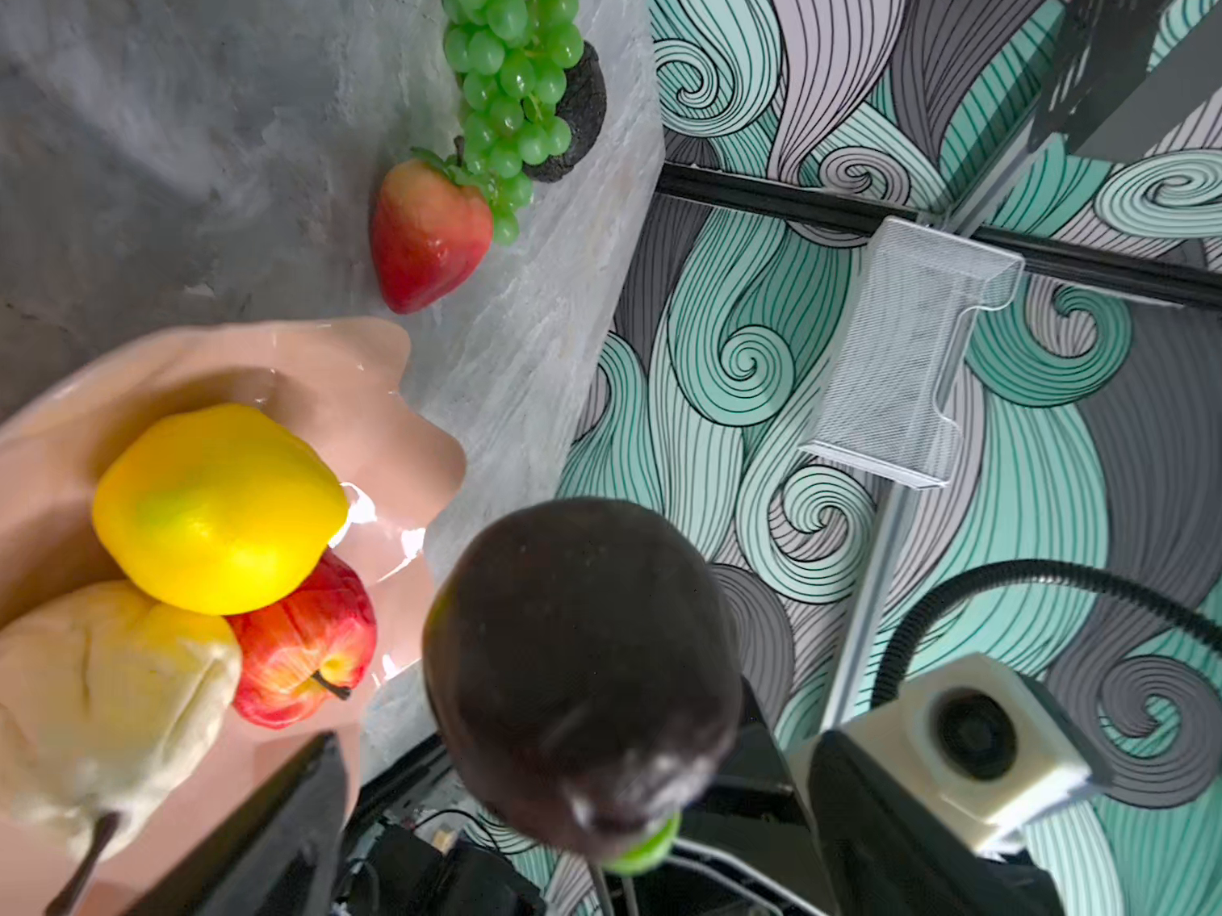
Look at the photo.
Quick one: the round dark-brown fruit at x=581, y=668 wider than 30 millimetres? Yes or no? yes
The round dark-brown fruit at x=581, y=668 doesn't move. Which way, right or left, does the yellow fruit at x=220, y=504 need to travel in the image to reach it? right
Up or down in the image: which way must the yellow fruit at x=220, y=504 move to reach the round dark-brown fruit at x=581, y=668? down
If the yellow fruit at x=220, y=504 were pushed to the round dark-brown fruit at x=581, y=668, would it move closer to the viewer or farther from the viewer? closer
